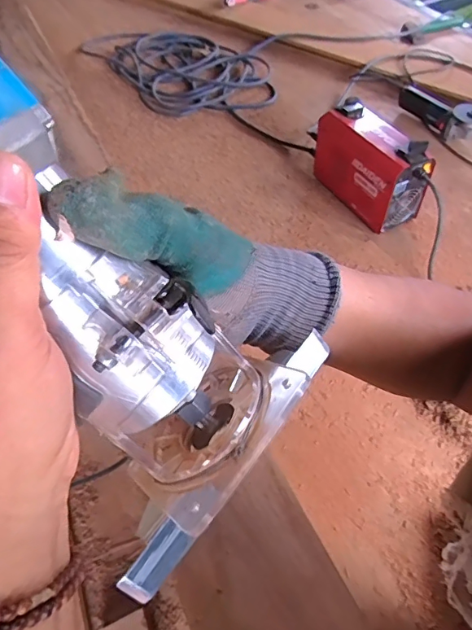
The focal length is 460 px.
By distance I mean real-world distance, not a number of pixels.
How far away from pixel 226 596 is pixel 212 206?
830 millimetres

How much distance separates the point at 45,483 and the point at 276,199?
3.192 ft

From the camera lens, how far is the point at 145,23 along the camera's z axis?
1.594 meters

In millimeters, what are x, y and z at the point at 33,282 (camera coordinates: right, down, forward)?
(-65, -11, 153)

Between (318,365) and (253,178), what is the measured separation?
913mm

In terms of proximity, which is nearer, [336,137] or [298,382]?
[298,382]

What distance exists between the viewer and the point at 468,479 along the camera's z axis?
34.7 cm

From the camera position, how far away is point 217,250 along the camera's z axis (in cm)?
20.8

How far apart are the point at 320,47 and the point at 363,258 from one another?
0.881 meters

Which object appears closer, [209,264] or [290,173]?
[209,264]

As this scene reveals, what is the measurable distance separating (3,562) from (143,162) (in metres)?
1.128

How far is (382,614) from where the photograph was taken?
0.579m

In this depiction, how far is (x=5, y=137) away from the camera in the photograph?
15.5 centimetres

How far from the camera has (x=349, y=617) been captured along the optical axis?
506mm

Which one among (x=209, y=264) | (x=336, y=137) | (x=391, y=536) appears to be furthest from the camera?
(x=336, y=137)

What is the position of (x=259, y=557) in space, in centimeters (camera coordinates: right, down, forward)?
(3.0, 29.0, 54.6)

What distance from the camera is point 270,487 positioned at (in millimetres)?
587

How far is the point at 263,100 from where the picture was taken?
1295mm

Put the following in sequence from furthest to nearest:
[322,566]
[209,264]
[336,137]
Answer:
[336,137]
[322,566]
[209,264]

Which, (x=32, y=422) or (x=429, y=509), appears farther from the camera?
(x=429, y=509)

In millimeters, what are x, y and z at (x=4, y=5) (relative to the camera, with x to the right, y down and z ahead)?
(-705, -954, 1451)

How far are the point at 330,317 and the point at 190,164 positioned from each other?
97.8 centimetres

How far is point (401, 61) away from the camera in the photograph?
1.323 meters
